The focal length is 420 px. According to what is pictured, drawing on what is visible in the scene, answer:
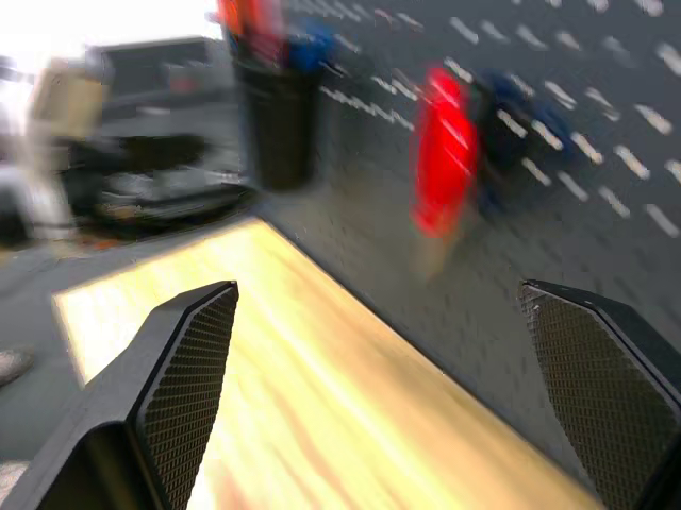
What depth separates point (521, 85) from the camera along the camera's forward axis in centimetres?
22.4

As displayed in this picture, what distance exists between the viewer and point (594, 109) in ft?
0.663

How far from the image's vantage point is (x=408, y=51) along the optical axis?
0.275 meters

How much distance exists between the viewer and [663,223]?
7.85 inches

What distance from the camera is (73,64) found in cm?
18.7

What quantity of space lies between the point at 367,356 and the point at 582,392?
1.138 feet

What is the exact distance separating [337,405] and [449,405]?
0.100m

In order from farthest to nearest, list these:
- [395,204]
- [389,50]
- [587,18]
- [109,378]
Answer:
[395,204]
[389,50]
[587,18]
[109,378]

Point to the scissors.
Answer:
[441, 149]

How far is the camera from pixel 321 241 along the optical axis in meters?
0.489

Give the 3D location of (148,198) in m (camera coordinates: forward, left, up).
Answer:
(0.237, 0.106, 0.032)

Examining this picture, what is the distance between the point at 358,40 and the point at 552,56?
0.484ft

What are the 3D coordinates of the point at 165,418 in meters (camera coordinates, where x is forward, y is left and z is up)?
(0.065, 0.027, -0.026)

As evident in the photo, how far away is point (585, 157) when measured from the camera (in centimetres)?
21.4

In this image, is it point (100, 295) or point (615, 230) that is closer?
point (615, 230)

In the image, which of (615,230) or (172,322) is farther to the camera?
(615,230)

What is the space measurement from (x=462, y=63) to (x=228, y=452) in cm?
33.6

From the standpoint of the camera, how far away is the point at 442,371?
1.319ft
